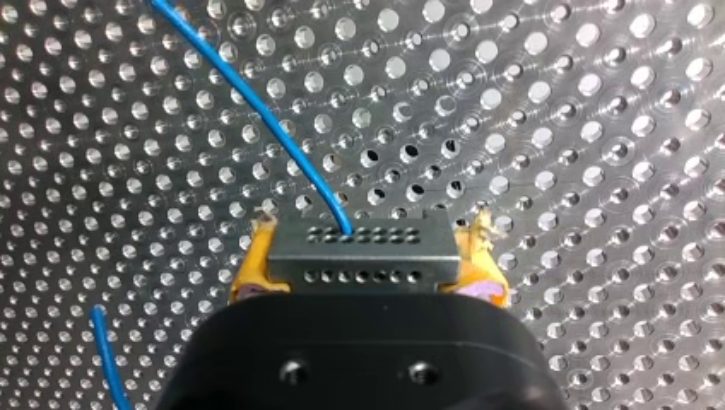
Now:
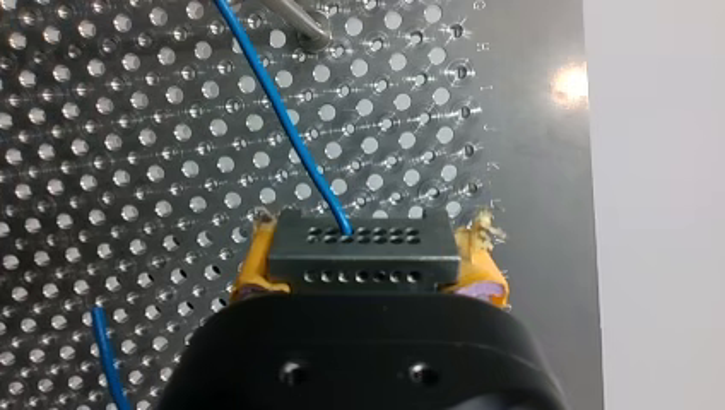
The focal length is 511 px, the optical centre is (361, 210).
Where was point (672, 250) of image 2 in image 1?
out of view
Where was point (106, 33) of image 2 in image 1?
out of view
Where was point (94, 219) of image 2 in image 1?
[529, 47]
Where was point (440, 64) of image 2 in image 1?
out of view
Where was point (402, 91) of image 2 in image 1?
out of view
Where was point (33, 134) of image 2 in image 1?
out of view
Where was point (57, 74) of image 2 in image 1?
out of view
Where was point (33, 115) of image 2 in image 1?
out of view
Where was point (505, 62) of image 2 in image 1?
out of view
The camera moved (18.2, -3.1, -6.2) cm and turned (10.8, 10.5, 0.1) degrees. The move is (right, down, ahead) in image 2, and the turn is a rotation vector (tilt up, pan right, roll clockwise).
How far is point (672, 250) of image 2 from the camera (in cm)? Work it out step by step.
In image 1: out of view, so can't triangulate
Depth by eye: about 27.6 cm
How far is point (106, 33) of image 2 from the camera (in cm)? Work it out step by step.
In image 1: out of view, so can't triangulate
Depth by eye: about 27.2 cm
